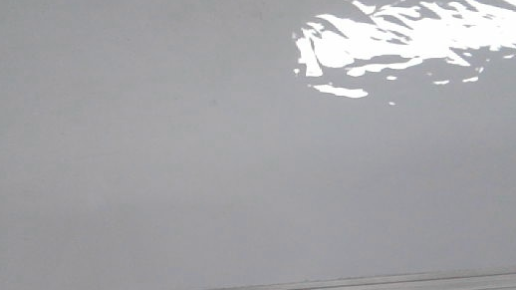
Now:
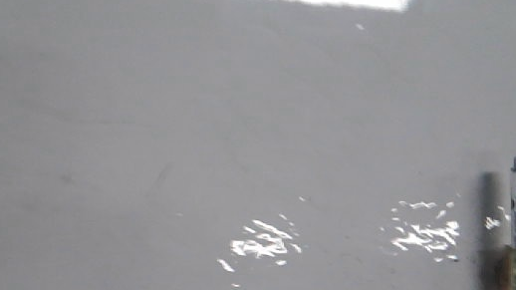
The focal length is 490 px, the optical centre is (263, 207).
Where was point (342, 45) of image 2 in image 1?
out of view
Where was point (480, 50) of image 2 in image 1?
out of view
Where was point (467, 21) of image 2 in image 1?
out of view
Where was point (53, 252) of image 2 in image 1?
[275, 58]
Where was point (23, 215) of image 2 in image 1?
[246, 27]
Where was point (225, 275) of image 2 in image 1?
[453, 70]
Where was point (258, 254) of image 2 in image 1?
[488, 46]
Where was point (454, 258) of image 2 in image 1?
out of view
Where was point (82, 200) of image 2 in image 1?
[296, 8]
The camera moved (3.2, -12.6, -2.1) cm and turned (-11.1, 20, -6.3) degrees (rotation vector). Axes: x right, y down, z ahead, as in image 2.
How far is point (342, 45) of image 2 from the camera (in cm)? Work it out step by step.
Same point in image 1: out of view, so can't triangulate
Depth ≈ 24.3 cm
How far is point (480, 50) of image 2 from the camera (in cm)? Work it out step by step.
Same point in image 1: out of view, so can't triangulate
Depth ≈ 26.8 cm
